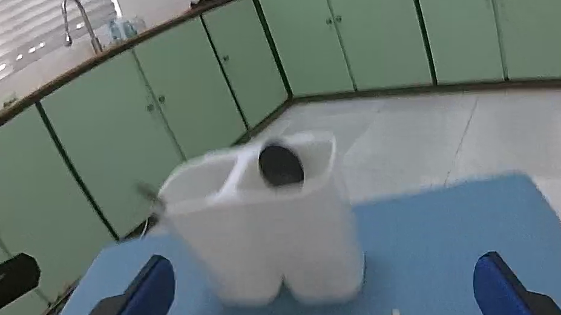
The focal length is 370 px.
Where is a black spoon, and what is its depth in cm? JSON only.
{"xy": [281, 163], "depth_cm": 29.2}
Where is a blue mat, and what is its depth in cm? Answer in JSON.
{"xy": [457, 259], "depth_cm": 29.3}
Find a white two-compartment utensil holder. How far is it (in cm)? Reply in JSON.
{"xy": [269, 222], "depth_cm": 25.1}
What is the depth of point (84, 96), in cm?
126.5
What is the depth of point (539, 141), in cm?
120.4
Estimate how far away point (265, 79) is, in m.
2.166
